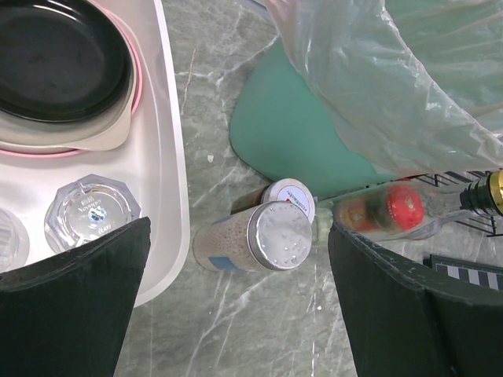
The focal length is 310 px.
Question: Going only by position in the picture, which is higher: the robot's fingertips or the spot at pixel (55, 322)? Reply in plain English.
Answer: The robot's fingertips are higher in the picture.

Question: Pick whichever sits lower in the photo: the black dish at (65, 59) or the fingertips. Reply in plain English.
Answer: In the photo, the fingertips appear lower than the black dish at (65, 59).

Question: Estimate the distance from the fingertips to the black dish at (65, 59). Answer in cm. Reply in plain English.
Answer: roughly 28.6 centimeters

